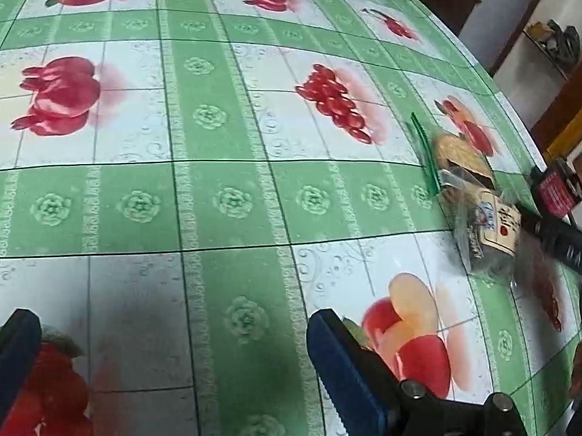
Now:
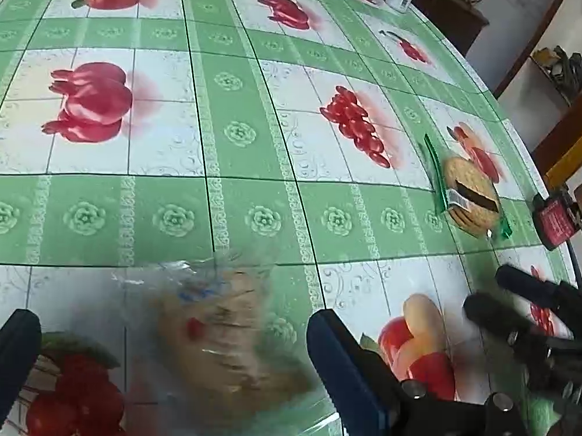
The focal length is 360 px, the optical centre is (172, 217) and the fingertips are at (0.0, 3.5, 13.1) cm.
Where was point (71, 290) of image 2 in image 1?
[37, 280]
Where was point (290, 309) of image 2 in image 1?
[261, 292]
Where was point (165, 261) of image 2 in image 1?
[129, 247]
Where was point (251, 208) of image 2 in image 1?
[219, 190]
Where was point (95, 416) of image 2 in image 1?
[60, 406]
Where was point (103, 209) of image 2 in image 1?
[68, 199]
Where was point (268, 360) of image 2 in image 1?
[239, 346]
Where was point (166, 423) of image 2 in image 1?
[132, 413]
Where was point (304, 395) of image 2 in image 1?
[280, 383]
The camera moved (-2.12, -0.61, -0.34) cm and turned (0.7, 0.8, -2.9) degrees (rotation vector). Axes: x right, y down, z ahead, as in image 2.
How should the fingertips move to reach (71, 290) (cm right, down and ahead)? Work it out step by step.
Match in image 1: (37, 280)
Lens distortion: too large to triangulate
Depth ≈ 16.8 cm
Right of the camera ≈ -4.9 cm
Down from the camera ≈ 3.6 cm
Offset = (right, down, depth) − fingertips = (-4.9, 3.6, 16.8) − (0.0, 3.5, 13.1) = (-4.9, 0.1, 3.7) cm
Between the fingers? no
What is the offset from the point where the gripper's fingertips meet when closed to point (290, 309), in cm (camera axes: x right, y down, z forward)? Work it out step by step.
Match in image 1: (261, 292)
Lens distortion: too large to triangulate
Depth ≈ 17.6 cm
Right of the camera ≈ 6.1 cm
Down from the camera ≈ 4.8 cm
Offset = (right, down, depth) − fingertips = (6.1, 4.8, 17.6) − (0.0, 3.5, 13.1) = (6.1, 1.3, 4.5) cm
Between the fingers? no
